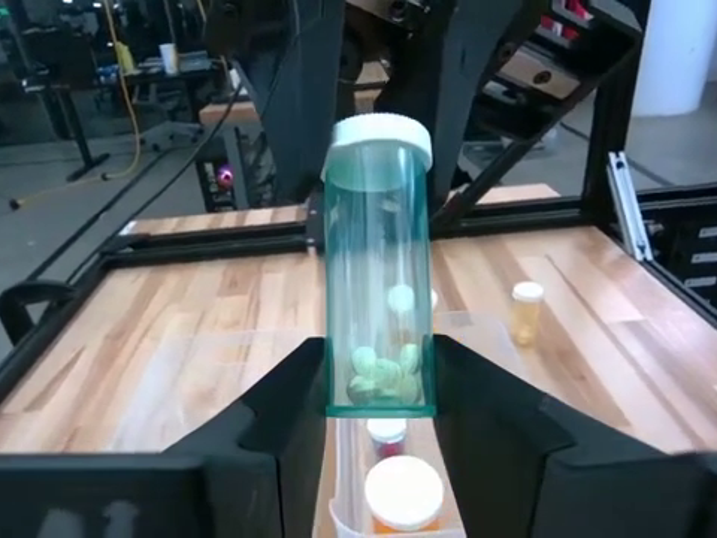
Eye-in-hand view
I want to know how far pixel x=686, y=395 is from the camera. approx. 0.425m
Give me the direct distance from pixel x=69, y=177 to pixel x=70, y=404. approx. 4.159m
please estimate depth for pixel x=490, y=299 approx. 0.575m
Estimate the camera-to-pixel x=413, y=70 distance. approx. 0.149m
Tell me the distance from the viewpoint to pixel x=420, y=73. approx. 0.142m
